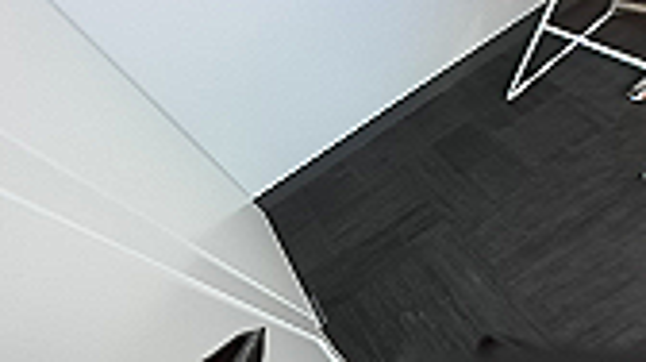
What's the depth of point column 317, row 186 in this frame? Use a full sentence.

Along the camera's viewing axis, point column 317, row 186 is 139.2 centimetres out.

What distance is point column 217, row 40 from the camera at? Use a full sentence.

From the viewpoint of this photo, point column 217, row 40 is 94.9 centimetres away.

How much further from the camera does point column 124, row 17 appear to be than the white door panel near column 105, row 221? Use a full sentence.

Seen from the camera, point column 124, row 17 lies further off than the white door panel near column 105, row 221 by about 28.7 centimetres.

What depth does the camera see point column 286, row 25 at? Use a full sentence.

Point column 286, row 25 appears at a camera distance of 101.0 centimetres.

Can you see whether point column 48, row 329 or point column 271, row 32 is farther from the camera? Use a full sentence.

Between point column 48, row 329 and point column 271, row 32, the more distant from the lens is point column 271, row 32.

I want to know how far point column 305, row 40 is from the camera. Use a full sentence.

Point column 305, row 40 appears at a camera distance of 106.5 centimetres.

